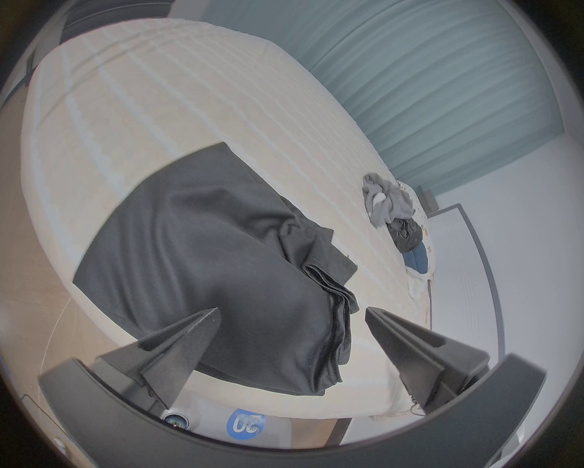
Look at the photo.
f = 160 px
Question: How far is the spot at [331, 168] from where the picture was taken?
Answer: 38.3 cm

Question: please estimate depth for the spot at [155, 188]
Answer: 12.1 cm

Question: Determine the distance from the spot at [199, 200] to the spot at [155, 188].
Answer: 4.8 cm

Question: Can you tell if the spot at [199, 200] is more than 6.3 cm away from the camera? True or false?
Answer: true

